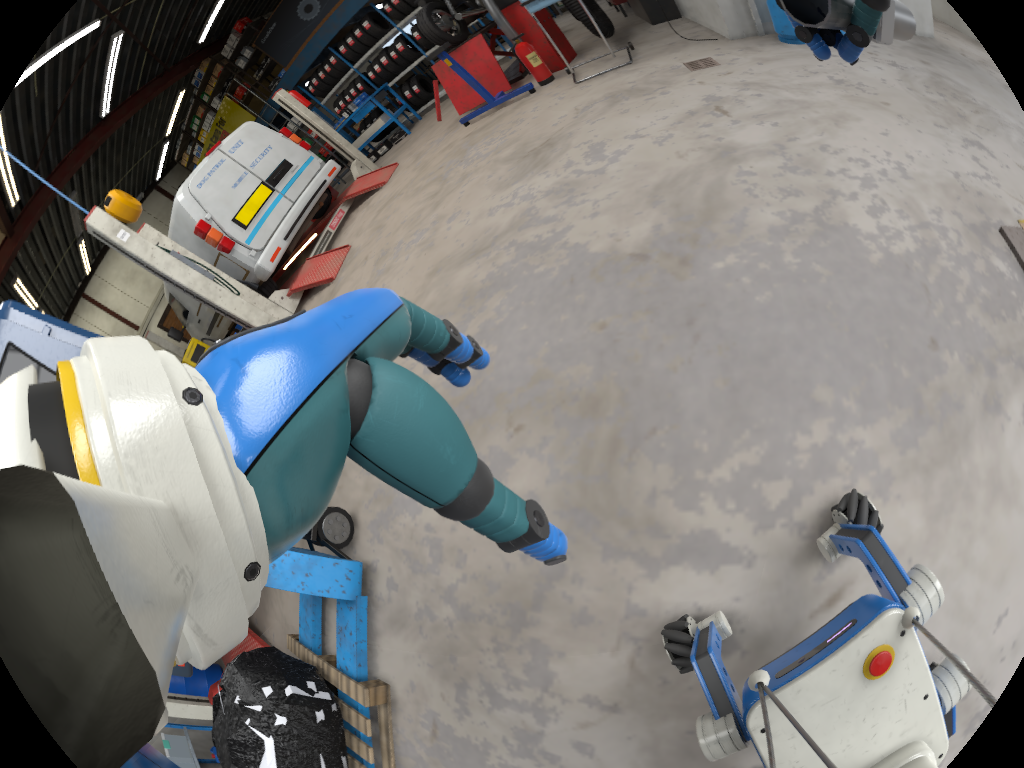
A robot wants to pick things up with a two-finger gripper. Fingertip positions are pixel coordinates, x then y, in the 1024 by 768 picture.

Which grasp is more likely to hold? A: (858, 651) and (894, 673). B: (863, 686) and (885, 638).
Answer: B

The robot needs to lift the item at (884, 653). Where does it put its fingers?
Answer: [[868, 692], [891, 633]]

